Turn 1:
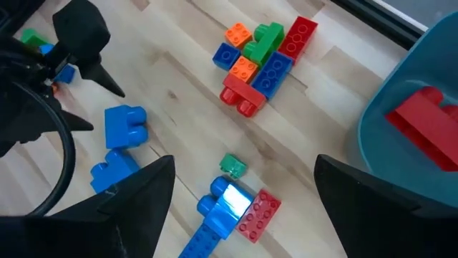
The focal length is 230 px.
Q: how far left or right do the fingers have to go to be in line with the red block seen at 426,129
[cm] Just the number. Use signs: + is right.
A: 21.9
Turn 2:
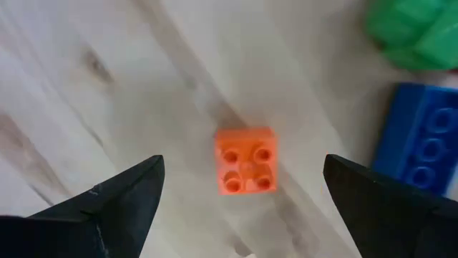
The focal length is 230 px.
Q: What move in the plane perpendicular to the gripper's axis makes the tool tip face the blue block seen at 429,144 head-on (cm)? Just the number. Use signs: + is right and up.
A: [9.8, 0.3]
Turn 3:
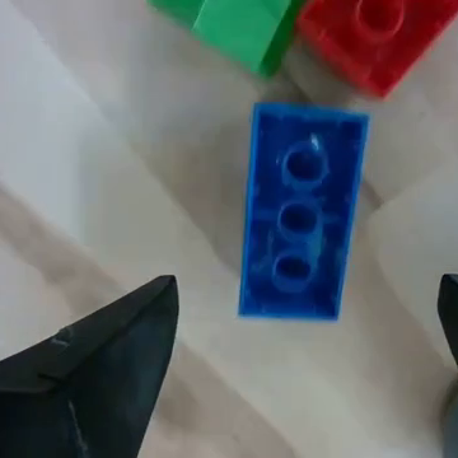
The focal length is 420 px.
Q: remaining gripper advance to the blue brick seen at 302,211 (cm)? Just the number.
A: 2.1
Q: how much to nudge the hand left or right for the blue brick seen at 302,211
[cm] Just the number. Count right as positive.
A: -0.4
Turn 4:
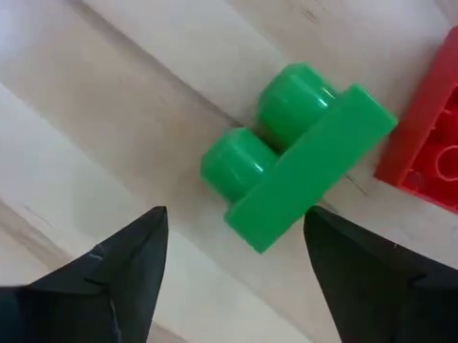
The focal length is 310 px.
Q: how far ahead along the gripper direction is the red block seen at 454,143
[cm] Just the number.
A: 1.0
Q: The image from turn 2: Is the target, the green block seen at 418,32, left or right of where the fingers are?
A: right
